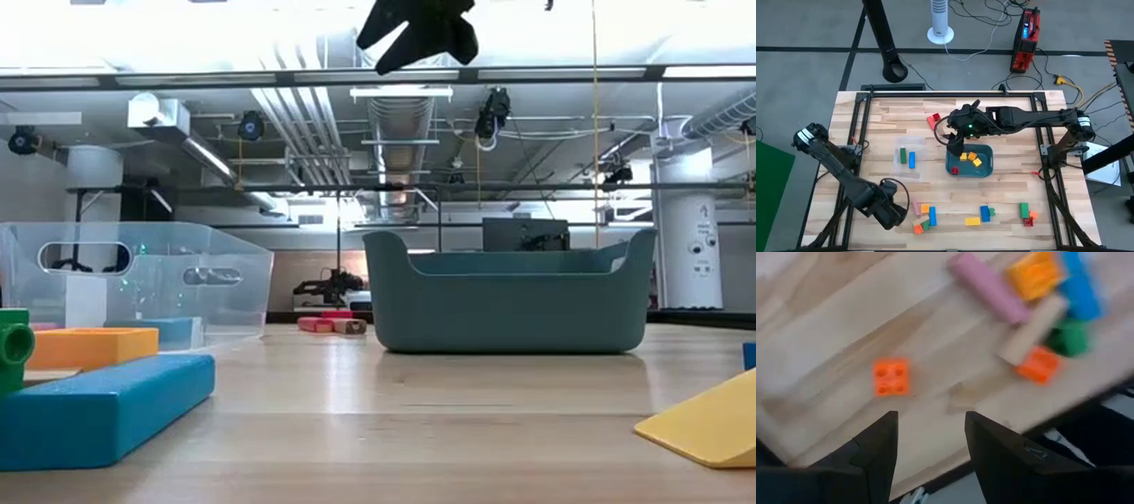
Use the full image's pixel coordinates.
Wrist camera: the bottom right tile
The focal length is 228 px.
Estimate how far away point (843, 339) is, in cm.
21.3
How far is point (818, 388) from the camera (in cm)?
22.8
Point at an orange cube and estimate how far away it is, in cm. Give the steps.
Location: (891, 378)
Edge pixels: (873, 377), (908, 376)
Span in pixels = √((908 - 873)² + (377 - 376)²) = 35 px
Actual span ≈ 3.3 cm
Distance from the camera = focal length × actual span / span in pixels = 228 × 3.3 / 35 = 21.5 cm
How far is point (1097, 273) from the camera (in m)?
0.210
